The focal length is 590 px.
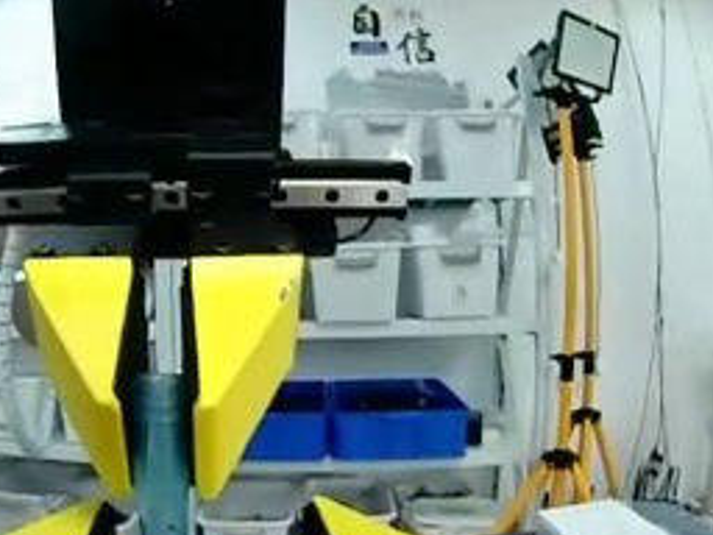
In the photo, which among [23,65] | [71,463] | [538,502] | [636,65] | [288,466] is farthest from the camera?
[636,65]

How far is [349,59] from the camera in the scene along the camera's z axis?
93.17 inches

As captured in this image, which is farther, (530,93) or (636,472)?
(636,472)

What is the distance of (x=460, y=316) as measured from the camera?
1.780m

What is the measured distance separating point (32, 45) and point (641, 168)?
2836 mm

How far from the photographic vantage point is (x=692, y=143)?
2.507 metres

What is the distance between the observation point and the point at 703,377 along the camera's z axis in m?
2.459

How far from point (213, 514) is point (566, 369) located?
4.181 ft

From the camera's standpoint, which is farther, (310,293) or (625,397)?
(625,397)

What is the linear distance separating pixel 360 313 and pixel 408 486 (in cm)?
86.8

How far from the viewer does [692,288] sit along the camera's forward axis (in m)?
2.466

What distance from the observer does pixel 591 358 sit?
192.0cm

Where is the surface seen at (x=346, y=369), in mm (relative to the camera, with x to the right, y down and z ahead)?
(-33, 398, 2303)

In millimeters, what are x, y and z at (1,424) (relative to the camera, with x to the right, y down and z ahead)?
(-1196, 546, 1694)

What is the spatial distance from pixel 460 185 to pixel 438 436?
0.757m

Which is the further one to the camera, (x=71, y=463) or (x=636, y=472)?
(x=636, y=472)

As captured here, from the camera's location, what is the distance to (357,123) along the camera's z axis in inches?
72.26

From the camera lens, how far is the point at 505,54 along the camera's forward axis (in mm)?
2426

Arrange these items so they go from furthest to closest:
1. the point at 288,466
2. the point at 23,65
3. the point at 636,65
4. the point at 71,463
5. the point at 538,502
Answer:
the point at 636,65
the point at 23,65
the point at 71,463
the point at 538,502
the point at 288,466

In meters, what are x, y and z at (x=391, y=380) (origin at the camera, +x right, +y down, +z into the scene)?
(0.144, 0.436, 2.280)

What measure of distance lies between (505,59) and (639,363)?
1432 millimetres

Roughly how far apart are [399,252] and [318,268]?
24.2 cm

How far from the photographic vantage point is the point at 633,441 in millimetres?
2395
